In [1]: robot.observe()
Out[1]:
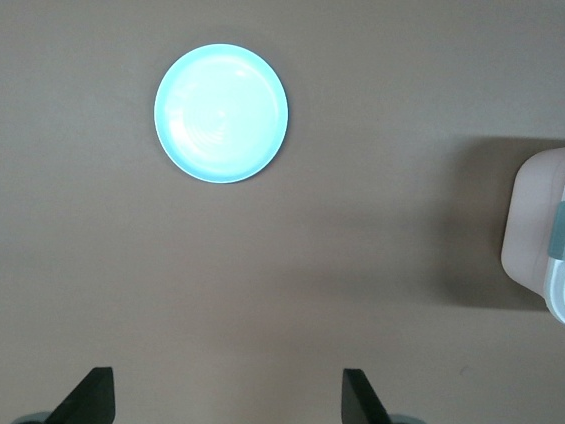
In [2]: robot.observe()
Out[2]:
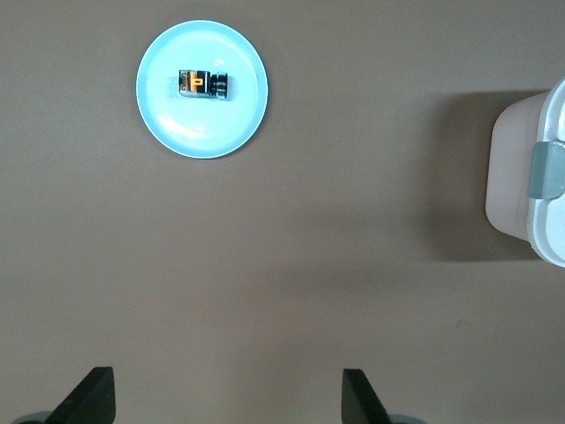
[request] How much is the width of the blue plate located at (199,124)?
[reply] 18.6 centimetres.
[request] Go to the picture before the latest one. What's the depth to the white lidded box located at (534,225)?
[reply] 49.5 centimetres.
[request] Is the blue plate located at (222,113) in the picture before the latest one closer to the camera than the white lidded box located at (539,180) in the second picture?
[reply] No.
